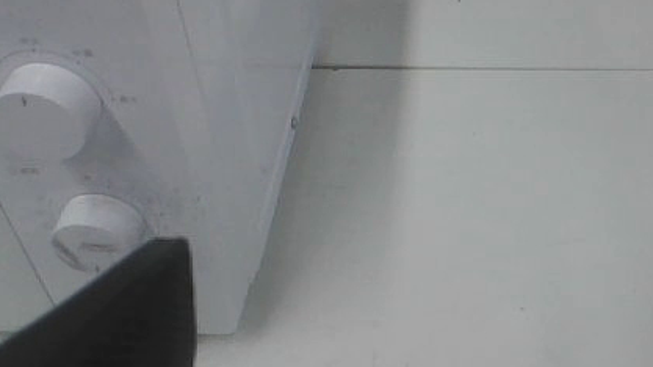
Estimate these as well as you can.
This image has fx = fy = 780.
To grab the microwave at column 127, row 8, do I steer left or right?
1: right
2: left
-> 2
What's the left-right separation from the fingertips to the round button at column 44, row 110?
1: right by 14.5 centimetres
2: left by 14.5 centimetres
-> 2
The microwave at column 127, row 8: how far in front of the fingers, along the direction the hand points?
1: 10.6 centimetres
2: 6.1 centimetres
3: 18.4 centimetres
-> 3
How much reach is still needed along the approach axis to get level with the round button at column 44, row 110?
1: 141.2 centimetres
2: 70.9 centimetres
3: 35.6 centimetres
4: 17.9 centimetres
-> 4
